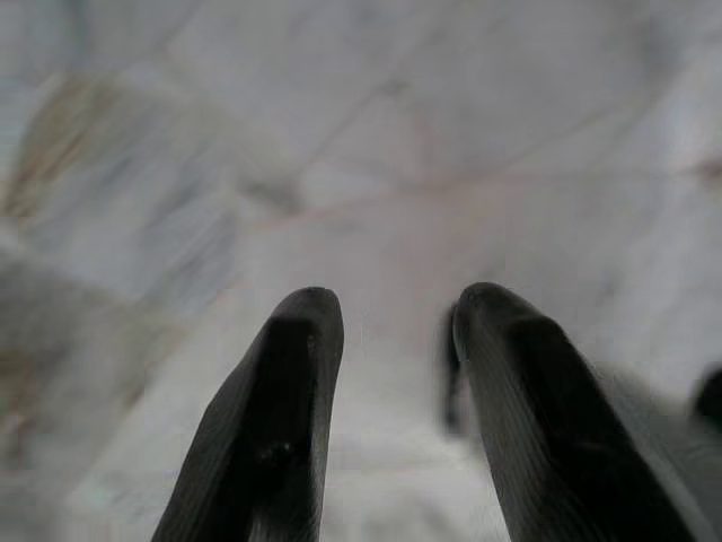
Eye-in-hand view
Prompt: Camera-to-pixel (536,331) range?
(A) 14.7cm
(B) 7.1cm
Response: (B)

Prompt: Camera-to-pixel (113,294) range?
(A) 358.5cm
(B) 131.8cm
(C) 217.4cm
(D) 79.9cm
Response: (D)

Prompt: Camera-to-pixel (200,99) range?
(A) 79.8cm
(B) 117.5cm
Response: (A)

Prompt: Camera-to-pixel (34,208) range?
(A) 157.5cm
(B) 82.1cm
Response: (B)

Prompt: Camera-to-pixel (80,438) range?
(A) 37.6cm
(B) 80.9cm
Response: (B)

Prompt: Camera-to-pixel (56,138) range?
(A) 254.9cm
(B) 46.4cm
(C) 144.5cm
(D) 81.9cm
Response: (D)

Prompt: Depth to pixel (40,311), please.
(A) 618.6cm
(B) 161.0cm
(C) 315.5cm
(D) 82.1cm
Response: (D)

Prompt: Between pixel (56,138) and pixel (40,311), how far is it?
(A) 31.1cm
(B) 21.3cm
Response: (A)

